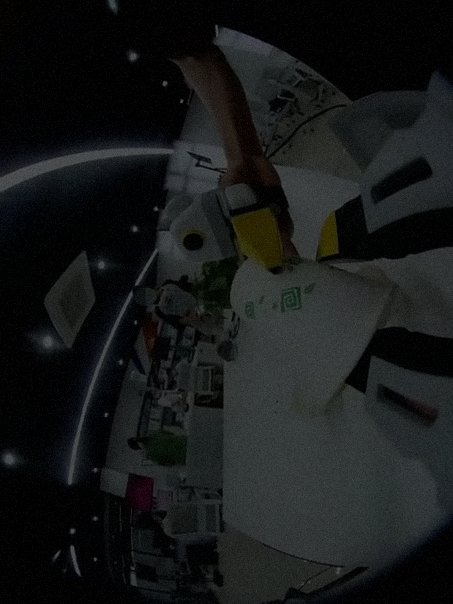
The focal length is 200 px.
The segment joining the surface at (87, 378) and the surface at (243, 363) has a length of 3.4 m.
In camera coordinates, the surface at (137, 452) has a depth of 2.8 m.
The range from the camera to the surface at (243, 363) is 0.9 m.
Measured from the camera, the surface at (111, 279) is 3.6 m away.
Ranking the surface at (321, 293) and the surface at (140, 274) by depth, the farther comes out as the surface at (140, 274).
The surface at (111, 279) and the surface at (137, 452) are 3.6 m apart.
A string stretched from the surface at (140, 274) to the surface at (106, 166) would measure 3.0 m.
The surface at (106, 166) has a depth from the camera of 2.3 m.
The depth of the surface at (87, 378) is 2.7 m.
